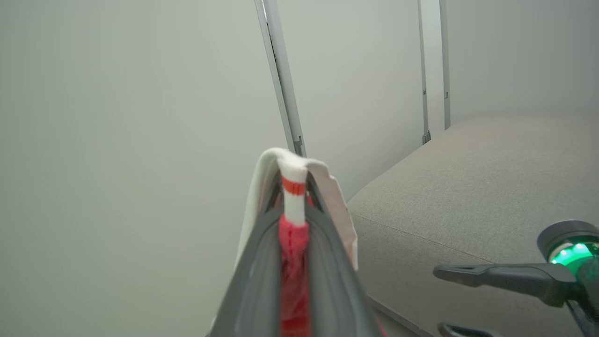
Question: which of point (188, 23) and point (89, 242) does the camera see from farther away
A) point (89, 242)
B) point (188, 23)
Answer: B)

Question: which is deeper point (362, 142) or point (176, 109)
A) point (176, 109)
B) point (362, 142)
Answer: B)

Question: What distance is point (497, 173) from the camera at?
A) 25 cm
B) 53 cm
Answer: B)

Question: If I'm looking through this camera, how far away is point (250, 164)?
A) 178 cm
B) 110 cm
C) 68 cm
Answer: C)

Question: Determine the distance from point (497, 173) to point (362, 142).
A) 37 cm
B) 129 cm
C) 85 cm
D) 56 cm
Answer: D)

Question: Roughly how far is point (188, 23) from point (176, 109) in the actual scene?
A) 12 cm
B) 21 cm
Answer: B)

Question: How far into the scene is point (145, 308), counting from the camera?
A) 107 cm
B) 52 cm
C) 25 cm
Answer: B)

